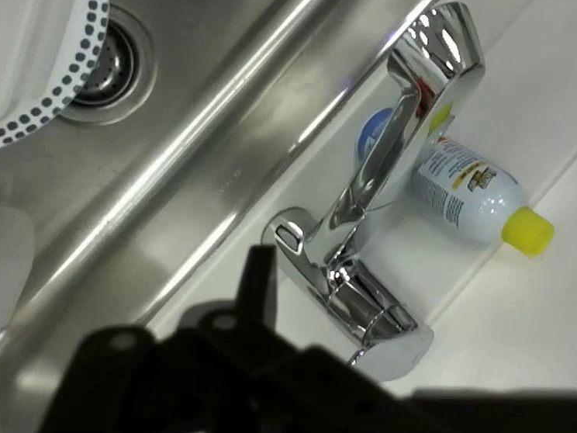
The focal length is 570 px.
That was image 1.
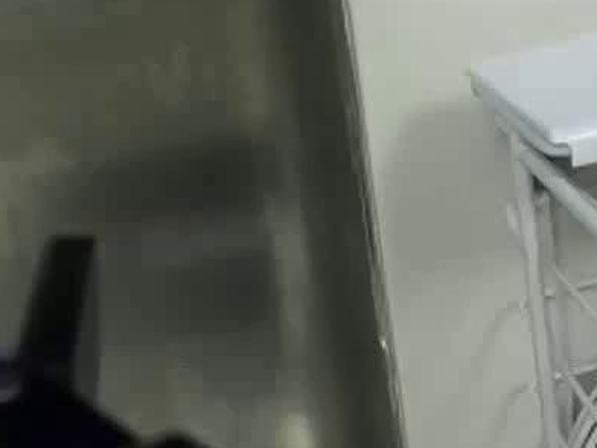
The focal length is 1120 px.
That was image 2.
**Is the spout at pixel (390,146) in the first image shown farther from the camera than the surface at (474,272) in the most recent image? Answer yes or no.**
no

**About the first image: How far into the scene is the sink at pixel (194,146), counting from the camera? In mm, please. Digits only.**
586

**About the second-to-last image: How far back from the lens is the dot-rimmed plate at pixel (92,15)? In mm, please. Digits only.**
490

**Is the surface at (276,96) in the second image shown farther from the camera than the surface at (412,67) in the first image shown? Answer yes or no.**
yes

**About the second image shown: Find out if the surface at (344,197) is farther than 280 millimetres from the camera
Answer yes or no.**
yes

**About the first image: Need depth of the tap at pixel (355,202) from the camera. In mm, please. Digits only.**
423

